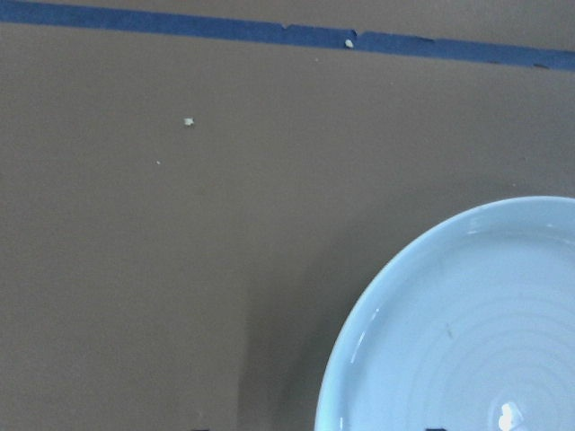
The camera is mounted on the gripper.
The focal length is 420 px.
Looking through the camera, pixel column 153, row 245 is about 16.6 centimeters away.
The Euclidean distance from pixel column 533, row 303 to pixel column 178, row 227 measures 15.0 centimeters.
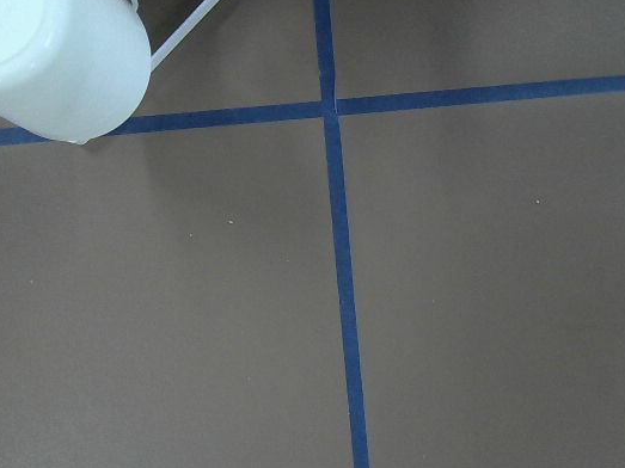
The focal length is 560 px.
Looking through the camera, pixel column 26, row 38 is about 17.3 centimeters away.
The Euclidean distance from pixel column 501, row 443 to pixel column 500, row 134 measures 20.0 centimeters.
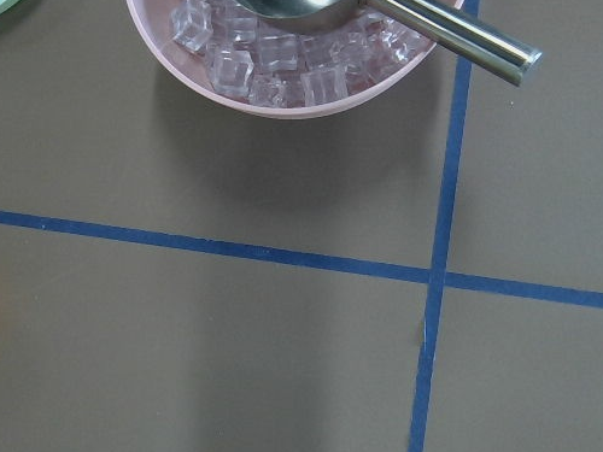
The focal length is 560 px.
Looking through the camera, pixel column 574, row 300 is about 37.5 centimeters away.
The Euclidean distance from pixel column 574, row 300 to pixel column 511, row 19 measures 19.5 centimeters.
